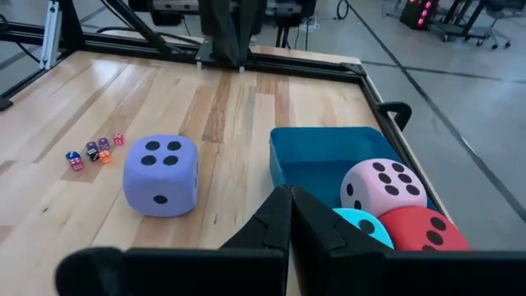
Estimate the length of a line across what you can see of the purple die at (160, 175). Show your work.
Actual size ≈ 10.3 cm
Edges: (160, 135), (160, 216)
Apparent size = 216 − 135 = 81 px
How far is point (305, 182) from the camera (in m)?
0.425
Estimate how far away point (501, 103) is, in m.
2.586
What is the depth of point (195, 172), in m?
0.338
